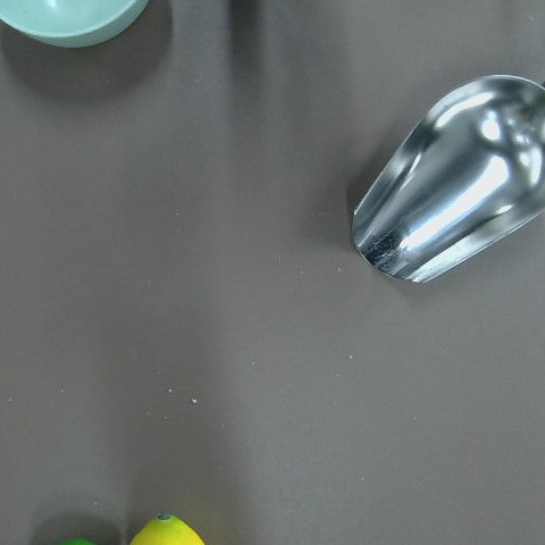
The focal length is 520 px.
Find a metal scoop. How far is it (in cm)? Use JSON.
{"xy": [479, 167], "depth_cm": 35.5}
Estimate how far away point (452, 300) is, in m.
0.378
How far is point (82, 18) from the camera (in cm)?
40.0
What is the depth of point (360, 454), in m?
0.380
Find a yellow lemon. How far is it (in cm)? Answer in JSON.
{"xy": [166, 528], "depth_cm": 35.7}
